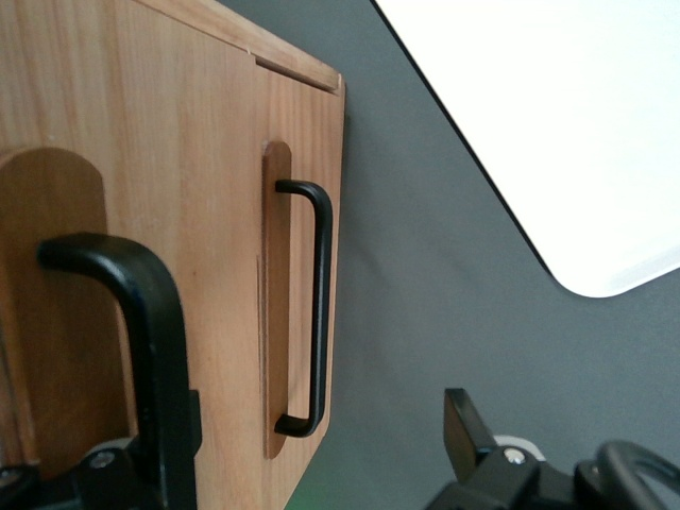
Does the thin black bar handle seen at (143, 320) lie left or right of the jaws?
left
